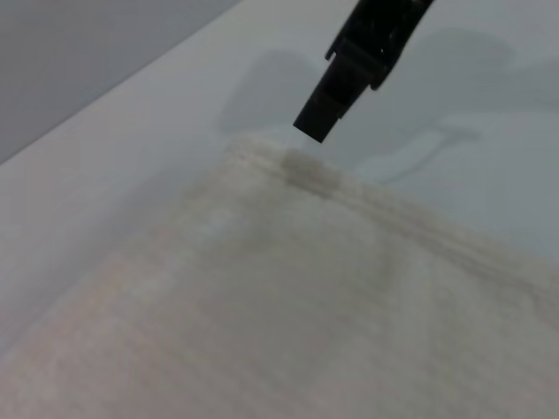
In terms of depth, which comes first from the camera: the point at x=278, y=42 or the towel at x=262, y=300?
Closer: the towel at x=262, y=300
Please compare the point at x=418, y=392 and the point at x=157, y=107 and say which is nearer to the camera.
Closer: the point at x=418, y=392
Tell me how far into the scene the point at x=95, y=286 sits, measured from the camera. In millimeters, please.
The depth is 296 millimetres.
